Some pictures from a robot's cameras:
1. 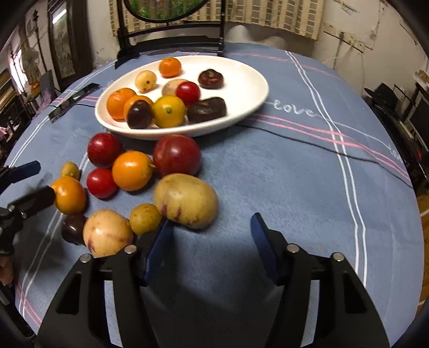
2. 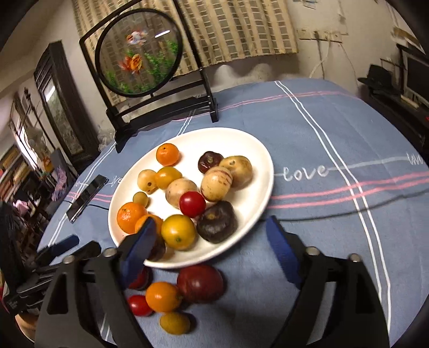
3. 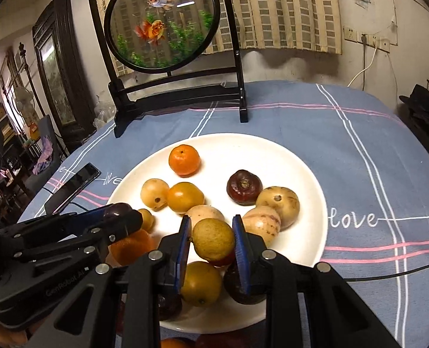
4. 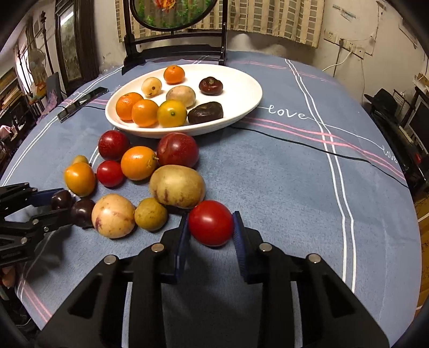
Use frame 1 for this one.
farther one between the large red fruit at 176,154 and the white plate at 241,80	white plate
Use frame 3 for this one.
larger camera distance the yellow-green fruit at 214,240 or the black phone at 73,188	black phone
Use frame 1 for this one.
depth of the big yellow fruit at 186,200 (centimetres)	10
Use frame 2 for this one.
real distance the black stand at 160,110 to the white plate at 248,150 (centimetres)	36
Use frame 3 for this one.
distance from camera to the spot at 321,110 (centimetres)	33
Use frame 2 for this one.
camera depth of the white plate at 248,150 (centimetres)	24
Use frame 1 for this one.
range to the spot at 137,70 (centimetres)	25
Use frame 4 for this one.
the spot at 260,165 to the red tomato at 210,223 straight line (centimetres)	9
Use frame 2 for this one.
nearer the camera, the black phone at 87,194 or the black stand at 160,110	black phone
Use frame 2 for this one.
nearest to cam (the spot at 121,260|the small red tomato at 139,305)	spot at 121,260
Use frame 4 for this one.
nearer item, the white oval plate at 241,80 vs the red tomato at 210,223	red tomato
